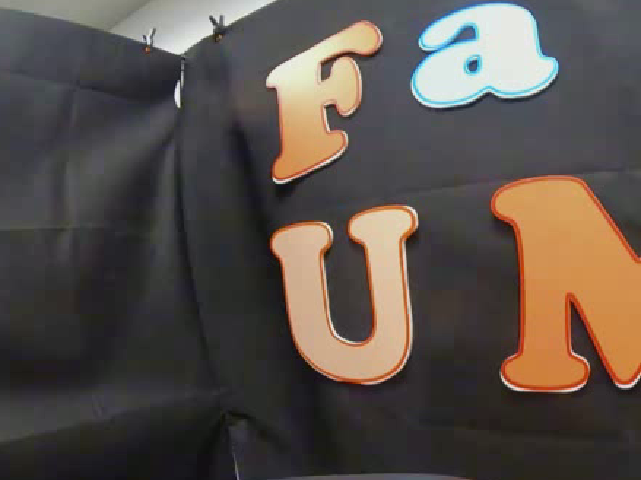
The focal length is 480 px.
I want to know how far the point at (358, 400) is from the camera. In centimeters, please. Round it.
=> Approximately 75 centimeters.
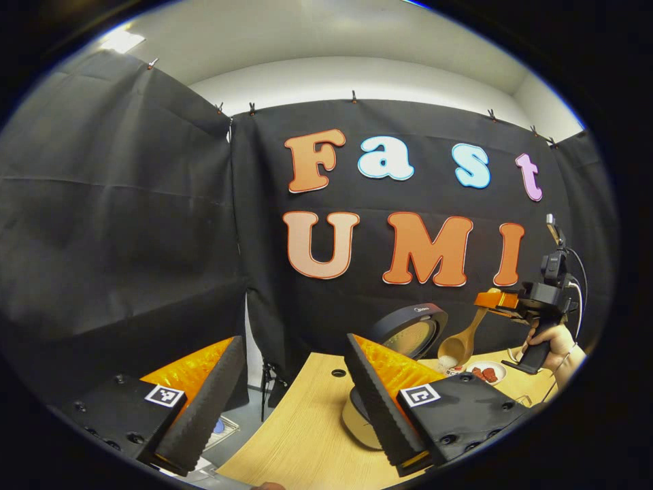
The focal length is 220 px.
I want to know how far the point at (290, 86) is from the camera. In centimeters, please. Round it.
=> Approximately 91 centimeters.
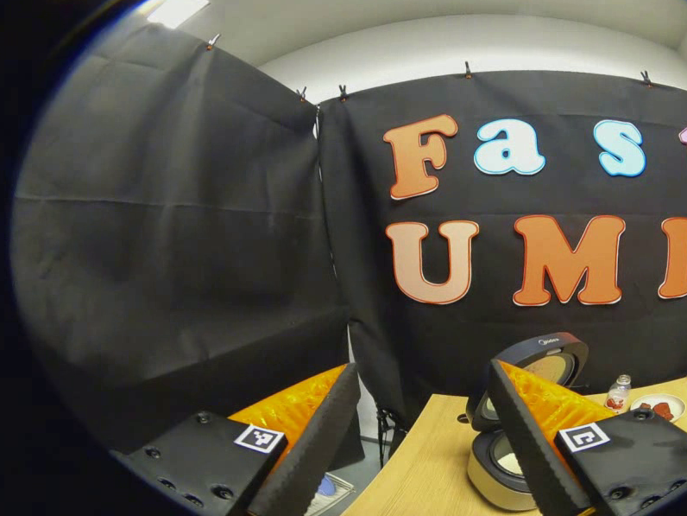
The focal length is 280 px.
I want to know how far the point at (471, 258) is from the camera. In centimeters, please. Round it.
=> Approximately 80 centimeters.
